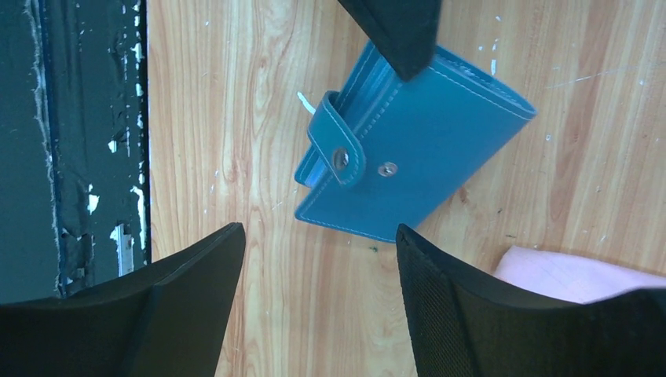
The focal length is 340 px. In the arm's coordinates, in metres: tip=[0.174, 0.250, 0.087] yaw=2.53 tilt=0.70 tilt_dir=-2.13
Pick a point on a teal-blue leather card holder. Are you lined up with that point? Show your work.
Teal-blue leather card holder: at (403, 137)
Where the gripper would land if lowered straight down: (320, 215)
Offset right in the image ≈ 0.036 m
Offset up in the image ≈ 0.041 m
Image right, in the arm's axes = (cos(yaw), sin(yaw)) = (cos(2.53), sin(2.53)) = (-0.819, 0.574)
Image up, in the arm's axes = (-sin(yaw), cos(yaw)) = (-0.574, -0.819)
Move = offset right * image right + offset up * image up = 0.036 * (-0.819, 0.574) + 0.041 * (-0.574, -0.819) = (-0.053, -0.013) m
Goal = tip + move = (0.174, 0.250) + (-0.053, -0.013) = (0.121, 0.237) m
Distance to move = sqrt((-0.053)^2 + (-0.013)^2) = 0.055 m
Lined up (within 0.02 m)? 0.055 >= 0.02, so no
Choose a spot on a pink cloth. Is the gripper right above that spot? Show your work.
Pink cloth: at (572, 278)
Where the gripper would land if lowered straight down: (320, 215)
Offset right in the image ≈ 0.154 m
Offset up in the image ≈ -0.047 m
Image right, in the arm's axes = (cos(yaw), sin(yaw)) = (cos(2.53), sin(2.53)) = (-0.819, 0.574)
Image up, in the arm's axes = (-sin(yaw), cos(yaw)) = (-0.574, -0.819)
Move = offset right * image right + offset up * image up = 0.154 * (-0.819, 0.574) + (-0.047) * (-0.574, -0.819) = (-0.099, 0.127) m
Goal = tip + move = (0.174, 0.250) + (-0.099, 0.127) = (0.075, 0.377) m
Distance to move = sqrt((-0.099)^2 + 0.127^2) = 0.161 m
Lined up (within 0.02 m)? 0.161 >= 0.02, so no
